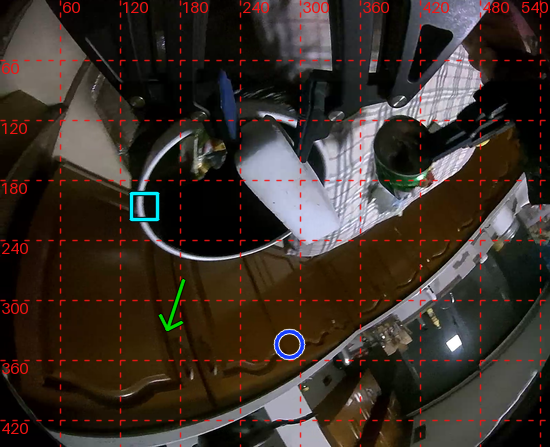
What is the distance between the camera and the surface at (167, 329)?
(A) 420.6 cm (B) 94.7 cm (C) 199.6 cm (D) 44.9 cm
D
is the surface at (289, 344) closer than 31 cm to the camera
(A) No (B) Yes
A
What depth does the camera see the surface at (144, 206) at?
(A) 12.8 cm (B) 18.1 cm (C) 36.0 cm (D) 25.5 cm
B
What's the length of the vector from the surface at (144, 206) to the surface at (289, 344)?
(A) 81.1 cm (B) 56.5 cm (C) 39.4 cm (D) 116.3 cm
A
